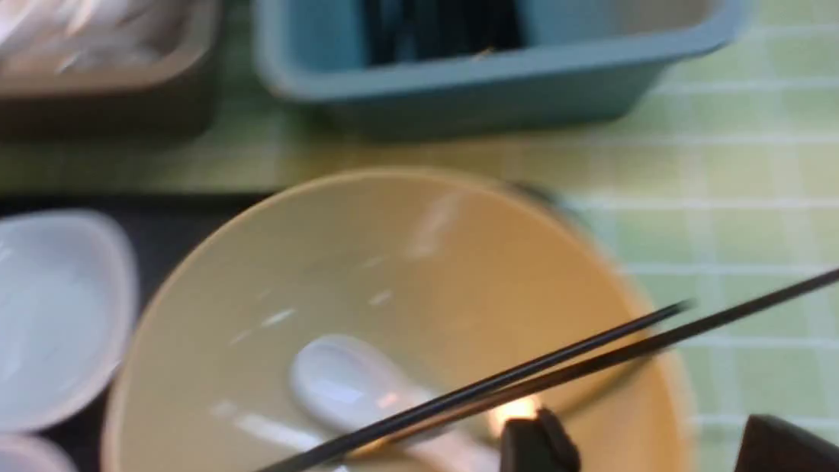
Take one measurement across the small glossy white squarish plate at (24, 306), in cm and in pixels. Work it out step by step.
Actual size ≈ 12.2 cm
Opposite edges: (13, 216), (22, 431)
Size in pixels = √((22 - 13)² + (431 - 216)²) = 215 px
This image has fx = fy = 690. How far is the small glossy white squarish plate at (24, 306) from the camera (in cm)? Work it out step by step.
Depth = focal length × actual size / size in pixels = 690 × 12.2 / 215 = 39.2 cm
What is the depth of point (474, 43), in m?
0.413
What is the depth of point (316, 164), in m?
0.404
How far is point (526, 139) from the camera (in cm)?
39.8
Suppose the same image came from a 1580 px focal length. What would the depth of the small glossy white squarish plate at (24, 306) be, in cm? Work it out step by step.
Depth = focal length × actual size / size in pixels = 1580 × 12.2 / 215 = 89.7 cm
